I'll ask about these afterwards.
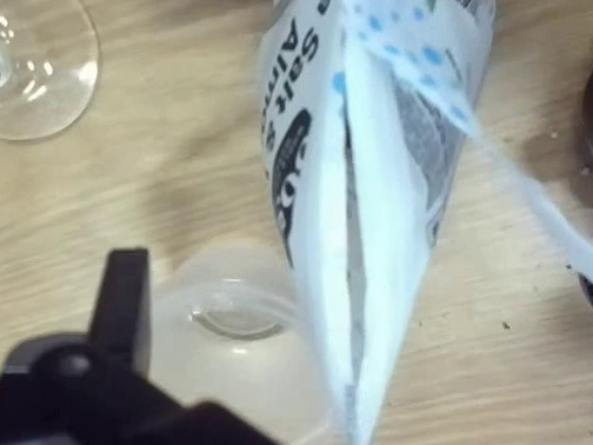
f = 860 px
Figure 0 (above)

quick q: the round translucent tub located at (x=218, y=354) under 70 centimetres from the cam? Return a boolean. true
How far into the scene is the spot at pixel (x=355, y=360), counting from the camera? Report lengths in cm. Its depth is about 19.1 centimetres.
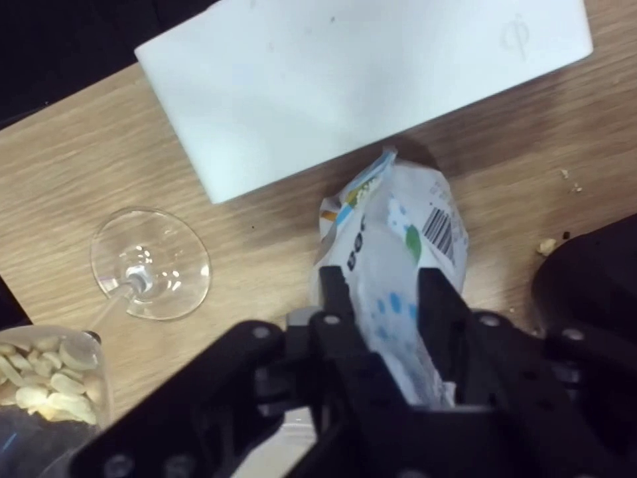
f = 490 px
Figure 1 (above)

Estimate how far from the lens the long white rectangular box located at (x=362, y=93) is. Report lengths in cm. The camera is 20.1 centimetres from the long white rectangular box located at (x=362, y=93).
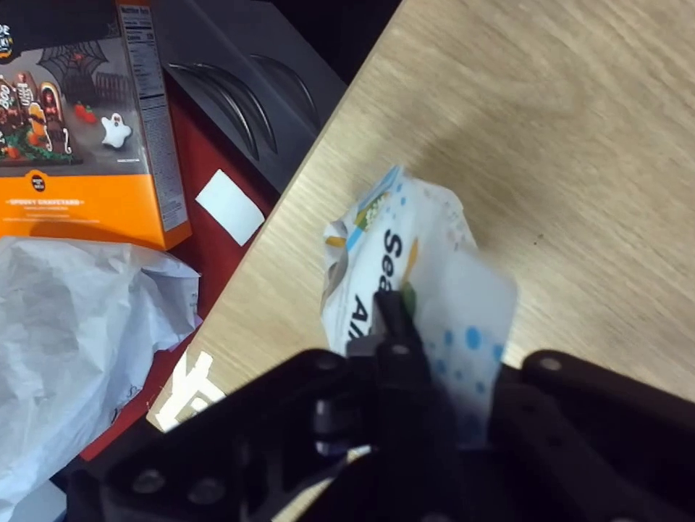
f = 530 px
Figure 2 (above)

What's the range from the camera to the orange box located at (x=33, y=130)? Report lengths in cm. Maybe 51.7 centimetres.
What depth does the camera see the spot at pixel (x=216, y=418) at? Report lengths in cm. Maybe 9.8 centimetres.
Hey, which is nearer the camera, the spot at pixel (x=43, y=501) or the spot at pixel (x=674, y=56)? The spot at pixel (x=674, y=56) is closer to the camera.
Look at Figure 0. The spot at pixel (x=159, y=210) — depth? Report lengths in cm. It's 37.2 centimetres away.
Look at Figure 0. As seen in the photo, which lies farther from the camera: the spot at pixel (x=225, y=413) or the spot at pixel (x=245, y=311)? I think the spot at pixel (x=245, y=311).
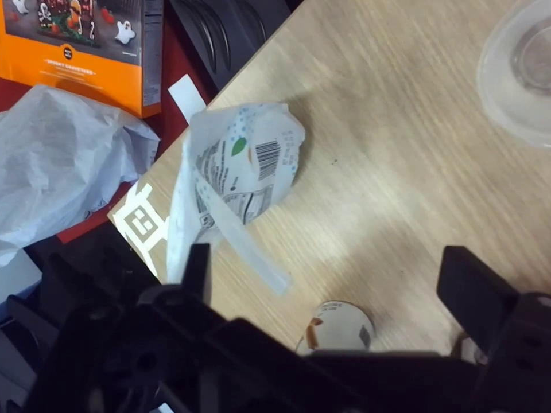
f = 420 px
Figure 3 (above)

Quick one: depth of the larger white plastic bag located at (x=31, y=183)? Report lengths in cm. Maybe 59.6 centimetres.
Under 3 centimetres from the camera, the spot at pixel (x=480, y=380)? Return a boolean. false
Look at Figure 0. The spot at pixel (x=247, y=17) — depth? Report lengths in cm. About 33.1 centimetres from the camera.
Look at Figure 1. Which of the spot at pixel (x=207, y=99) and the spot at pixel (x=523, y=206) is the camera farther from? Probably the spot at pixel (x=523, y=206).
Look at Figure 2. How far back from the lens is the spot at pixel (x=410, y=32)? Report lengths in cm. About 26.0 centimetres from the camera.
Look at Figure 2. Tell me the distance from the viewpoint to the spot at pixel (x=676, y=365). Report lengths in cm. The spot at pixel (x=676, y=365) sits about 28.4 centimetres away.
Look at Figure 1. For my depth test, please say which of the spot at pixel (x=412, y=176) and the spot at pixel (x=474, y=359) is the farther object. The spot at pixel (x=412, y=176) sits farther back.
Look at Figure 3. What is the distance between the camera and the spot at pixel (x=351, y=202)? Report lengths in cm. That's 41.0 centimetres.
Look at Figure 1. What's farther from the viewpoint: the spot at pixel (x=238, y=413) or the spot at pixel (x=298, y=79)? The spot at pixel (x=298, y=79) is further away.
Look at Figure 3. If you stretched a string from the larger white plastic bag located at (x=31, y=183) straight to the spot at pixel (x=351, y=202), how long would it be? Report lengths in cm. Estimated: 46.9 centimetres.
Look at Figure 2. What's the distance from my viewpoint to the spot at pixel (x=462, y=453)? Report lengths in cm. Depth: 9.7 centimetres.
